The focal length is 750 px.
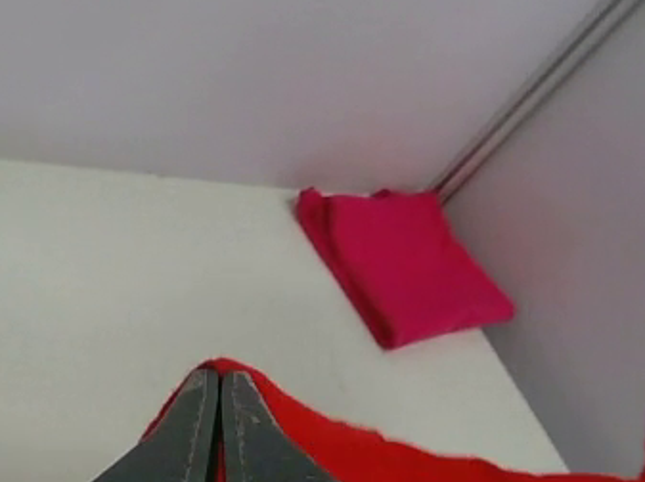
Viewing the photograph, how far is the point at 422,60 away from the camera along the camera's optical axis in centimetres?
89.0

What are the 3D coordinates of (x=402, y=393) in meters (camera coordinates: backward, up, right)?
(-0.825, -0.166, 0.083)

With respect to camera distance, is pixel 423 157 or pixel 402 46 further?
pixel 423 157

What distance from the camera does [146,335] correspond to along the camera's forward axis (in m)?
0.66

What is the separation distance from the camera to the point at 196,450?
0.10 meters

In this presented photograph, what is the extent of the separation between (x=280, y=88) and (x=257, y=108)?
0.105 feet

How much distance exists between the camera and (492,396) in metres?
0.92

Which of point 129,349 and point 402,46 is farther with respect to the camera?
point 402,46

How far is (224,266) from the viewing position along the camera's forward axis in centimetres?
78.4

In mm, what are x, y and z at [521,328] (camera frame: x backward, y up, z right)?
(-1051, -120, 262)

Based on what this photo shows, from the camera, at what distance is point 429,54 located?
0.89 m

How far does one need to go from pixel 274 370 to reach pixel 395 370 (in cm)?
17.2

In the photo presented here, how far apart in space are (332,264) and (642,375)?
392 mm

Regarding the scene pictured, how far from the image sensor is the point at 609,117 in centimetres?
98.4

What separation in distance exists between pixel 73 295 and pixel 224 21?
289 mm

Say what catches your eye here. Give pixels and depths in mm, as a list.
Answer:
- folded pinkish crimson t-shirt (404, 266): 966 mm

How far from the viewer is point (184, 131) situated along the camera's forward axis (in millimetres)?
804

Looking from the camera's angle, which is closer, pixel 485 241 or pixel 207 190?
pixel 207 190
